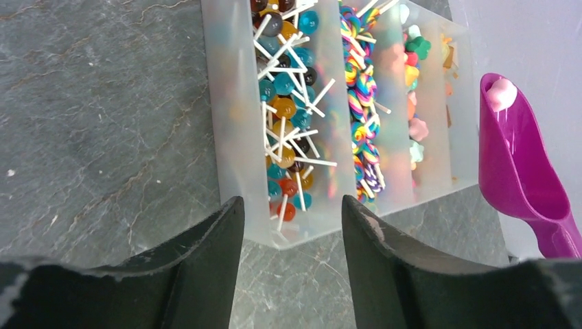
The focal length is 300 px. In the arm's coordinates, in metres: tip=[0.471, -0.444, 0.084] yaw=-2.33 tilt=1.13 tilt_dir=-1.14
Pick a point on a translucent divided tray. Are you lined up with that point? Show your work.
Translucent divided tray: at (235, 102)
Going straight down, the gripper lands at: (231, 201)
Gap right in the image ≈ -0.018 m
Gap up in the image ≈ 0.056 m
Image right, in the arm's axes = (cos(yaw), sin(yaw)) = (cos(-2.33), sin(-2.33)) = (-0.688, -0.725)
Image up, in the arm's axes = (-sin(yaw), cos(yaw)) = (0.725, -0.688)
Move = gap right * image right + gap up * image up = -0.018 * (-0.688, -0.725) + 0.056 * (0.725, -0.688) = (0.053, -0.025) m
Goal = tip + move = (0.471, -0.444) + (0.053, -0.025) = (0.524, -0.469) m
Length of the move = sqrt(0.053^2 + (-0.025)^2) = 0.059 m
Lined up (within 0.02 m)? 0.059 >= 0.02, so no
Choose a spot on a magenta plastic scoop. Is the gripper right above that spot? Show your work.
Magenta plastic scoop: at (510, 191)
Going straight down, the gripper lands at: (231, 201)
Gap right in the image ≈ 0.166 m
Gap up in the image ≈ 0.006 m
Image right, in the arm's axes = (cos(yaw), sin(yaw)) = (cos(-2.33), sin(-2.33)) = (-0.688, -0.725)
Image up, in the arm's axes = (-sin(yaw), cos(yaw)) = (0.725, -0.688)
Move = gap right * image right + gap up * image up = 0.166 * (-0.688, -0.725) + 0.006 * (0.725, -0.688) = (-0.110, -0.124) m
Goal = tip + move = (0.471, -0.444) + (-0.110, -0.124) = (0.361, -0.568) m
Length of the move = sqrt((-0.110)^2 + (-0.124)^2) = 0.166 m
Lined up (within 0.02 m)? 0.166 >= 0.02, so no
